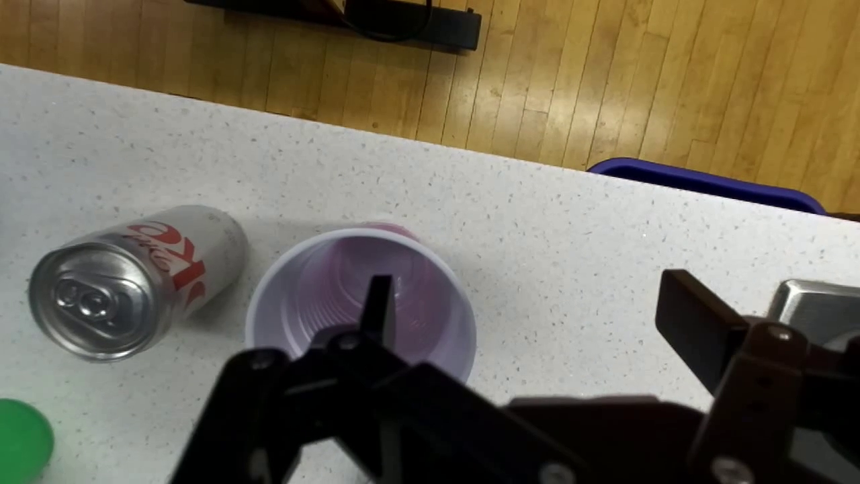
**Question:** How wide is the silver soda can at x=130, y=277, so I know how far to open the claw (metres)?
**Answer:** 0.053 metres

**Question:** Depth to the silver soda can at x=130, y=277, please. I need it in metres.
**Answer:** 0.209 metres

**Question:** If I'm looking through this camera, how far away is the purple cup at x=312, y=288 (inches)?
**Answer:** 10.5 inches

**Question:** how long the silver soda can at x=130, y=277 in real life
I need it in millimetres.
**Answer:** 117 millimetres

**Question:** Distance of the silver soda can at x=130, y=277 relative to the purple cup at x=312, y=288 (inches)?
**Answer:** 3.4 inches

